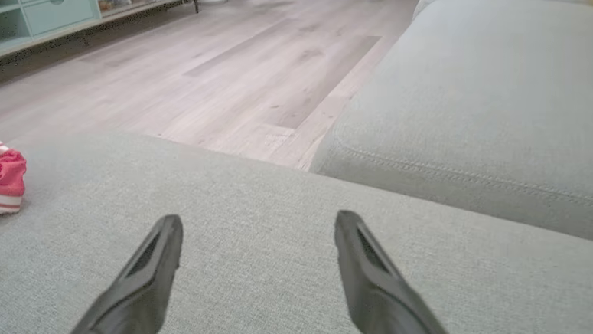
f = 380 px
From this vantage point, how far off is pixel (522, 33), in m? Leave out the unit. 0.910
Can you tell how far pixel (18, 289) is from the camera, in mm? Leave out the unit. 270
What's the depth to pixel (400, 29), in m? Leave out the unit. 2.417
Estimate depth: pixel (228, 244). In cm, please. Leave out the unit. 31.3
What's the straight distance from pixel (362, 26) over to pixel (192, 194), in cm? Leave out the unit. 237.8
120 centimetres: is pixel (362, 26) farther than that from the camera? yes
